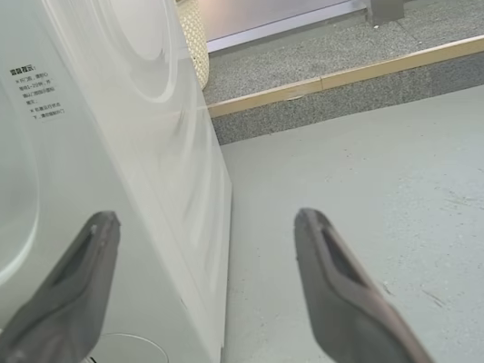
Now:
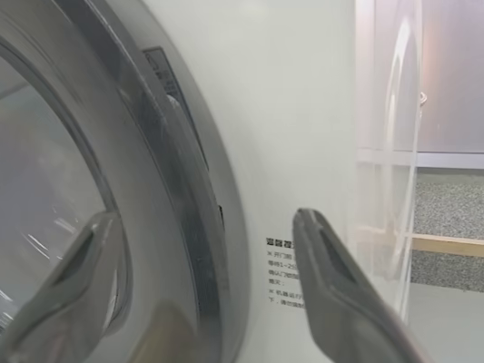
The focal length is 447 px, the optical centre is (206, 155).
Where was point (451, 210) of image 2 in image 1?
[246, 74]
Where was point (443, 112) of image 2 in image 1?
out of view
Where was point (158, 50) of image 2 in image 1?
out of view
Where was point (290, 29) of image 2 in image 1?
out of view
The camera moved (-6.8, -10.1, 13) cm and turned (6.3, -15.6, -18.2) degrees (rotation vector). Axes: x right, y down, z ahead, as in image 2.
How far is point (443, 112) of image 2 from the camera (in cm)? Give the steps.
Match in image 1: out of view, so can't triangulate
Estimated depth ≈ 100.0 cm
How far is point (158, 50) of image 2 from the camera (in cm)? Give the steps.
Match in image 1: out of view, so can't triangulate
Estimated depth ≈ 23.0 cm
